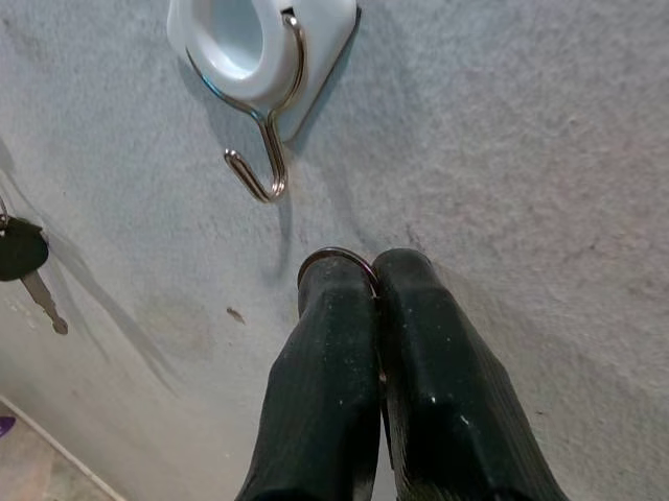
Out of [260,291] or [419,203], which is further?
[260,291]

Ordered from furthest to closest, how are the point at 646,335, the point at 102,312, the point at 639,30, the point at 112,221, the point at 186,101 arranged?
1. the point at 102,312
2. the point at 112,221
3. the point at 186,101
4. the point at 646,335
5. the point at 639,30

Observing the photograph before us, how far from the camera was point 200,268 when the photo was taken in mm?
167

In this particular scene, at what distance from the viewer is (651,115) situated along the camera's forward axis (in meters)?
0.065

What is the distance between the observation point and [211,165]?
0.421 feet

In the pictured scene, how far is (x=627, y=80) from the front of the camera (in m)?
0.064

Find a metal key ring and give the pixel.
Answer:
[337,253]

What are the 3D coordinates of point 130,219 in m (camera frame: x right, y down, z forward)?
(-0.087, -0.010, 0.177)

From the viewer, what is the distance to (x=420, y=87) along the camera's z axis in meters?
0.081

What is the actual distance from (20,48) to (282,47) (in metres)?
0.131

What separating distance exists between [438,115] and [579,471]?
0.347ft

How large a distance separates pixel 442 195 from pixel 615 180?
1.25 inches

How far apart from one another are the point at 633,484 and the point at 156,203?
0.173 metres

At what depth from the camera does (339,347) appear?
0.214 feet

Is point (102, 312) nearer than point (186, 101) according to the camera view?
No

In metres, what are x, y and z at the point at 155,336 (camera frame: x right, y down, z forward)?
(-0.101, 0.054, 0.236)

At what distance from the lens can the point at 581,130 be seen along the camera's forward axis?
0.232 feet

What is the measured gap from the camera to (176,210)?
15.4 cm
